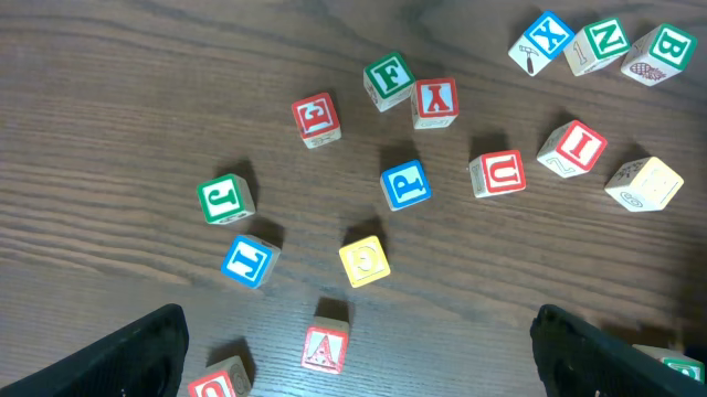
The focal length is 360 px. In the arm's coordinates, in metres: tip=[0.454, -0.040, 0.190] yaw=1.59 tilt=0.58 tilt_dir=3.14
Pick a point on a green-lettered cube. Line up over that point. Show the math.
Green-lettered cube: at (224, 192)
Going straight down, the gripper lands at: (351, 272)
Error right in the picture ≈ -0.094 m
Error up in the picture ≈ 0.058 m
Picture right, in the arm's axes = (cos(yaw), sin(yaw)) = (cos(1.59), sin(1.59)) = (-0.019, 1.000)
Picture up, in the arm's axes = (-sin(yaw), cos(yaw)) = (-1.000, -0.019)
Move = error right × picture right + error up × picture up = -0.094 × (-0.019, 1.000) + 0.058 × (-1.000, -0.019) = (-0.056, -0.095) m
Goal = tip + move = (0.454, -0.040) + (-0.056, -0.095) = (0.398, -0.135) m
Length of the move = √((-0.056)² + (-0.095)²) = 0.110 m
Lined up to begin with (within 0.02 m)? 0.110 ≥ 0.02, so no
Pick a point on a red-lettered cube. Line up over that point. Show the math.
Red-lettered cube: at (313, 109)
Going straight down, the gripper lands at: (351, 272)
Error right in the picture ≈ -0.030 m
Error up in the picture ≈ 0.122 m
Picture right, in the arm's axes = (cos(yaw), sin(yaw)) = (cos(1.59), sin(1.59)) = (-0.019, 1.000)
Picture up, in the arm's axes = (-sin(yaw), cos(yaw)) = (-1.000, -0.019)
Move = error right × picture right + error up × picture up = -0.030 × (-0.019, 1.000) + 0.122 × (-1.000, -0.019) = (-0.121, -0.032) m
Goal = tip + move = (0.454, -0.040) + (-0.121, -0.032) = (0.333, -0.072) m
Length of the move = √((-0.121)² + (-0.032)²) = 0.125 m
Lined up to begin with (within 0.02 m)? 0.125 ≥ 0.02, so no
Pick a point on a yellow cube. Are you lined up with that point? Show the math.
Yellow cube: at (361, 254)
Going straight down, the gripper lands at: (351, 272)
Error right in the picture ≈ 0.008 m
Error up in the picture ≈ 0.014 m
Picture right, in the arm's axes = (cos(yaw), sin(yaw)) = (cos(1.59), sin(1.59)) = (-0.019, 1.000)
Picture up, in the arm's axes = (-sin(yaw), cos(yaw)) = (-1.000, -0.019)
Move = error right × picture right + error up × picture up = 0.008 × (-0.019, 1.000) + 0.014 × (-1.000, -0.019) = (-0.014, 0.008) m
Goal = tip + move = (0.454, -0.040) + (-0.014, 0.008) = (0.440, -0.032) m
Length of the move = √((-0.014)² + 0.008²) = 0.016 m
Lined up (within 0.02 m)? 0.016 < 0.02, so yes
